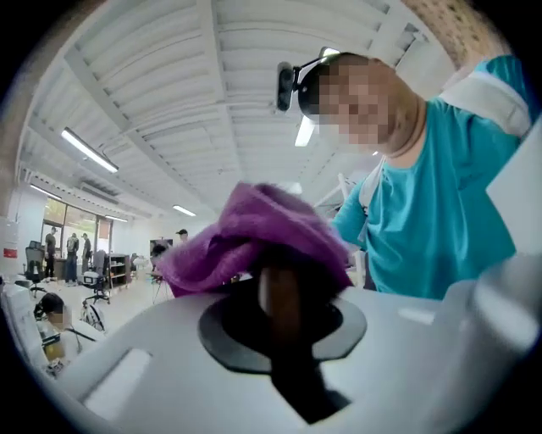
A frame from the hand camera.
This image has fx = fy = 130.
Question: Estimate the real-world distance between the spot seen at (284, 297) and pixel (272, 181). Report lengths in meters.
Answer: 3.64

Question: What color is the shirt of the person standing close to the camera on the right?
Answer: The shirt is teal.

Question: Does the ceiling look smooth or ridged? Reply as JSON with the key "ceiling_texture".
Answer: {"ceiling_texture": "ridged"}

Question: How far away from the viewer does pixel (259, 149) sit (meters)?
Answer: 2.26

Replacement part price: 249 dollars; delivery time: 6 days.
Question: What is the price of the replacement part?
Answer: The replacement part costs 249 dollars.

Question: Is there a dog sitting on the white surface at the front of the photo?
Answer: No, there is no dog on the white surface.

